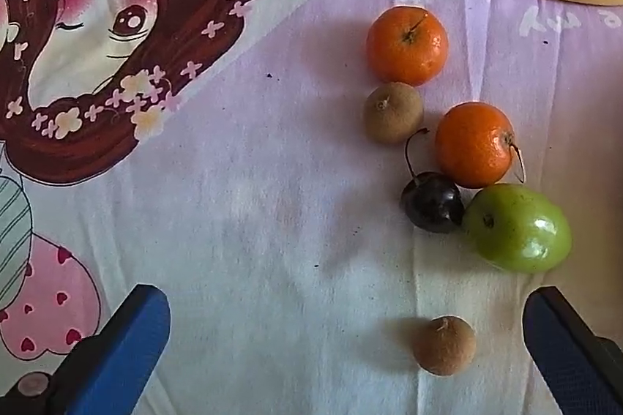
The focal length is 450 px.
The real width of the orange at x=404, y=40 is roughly 0.04 m.
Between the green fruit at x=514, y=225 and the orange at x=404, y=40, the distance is 0.09 m.
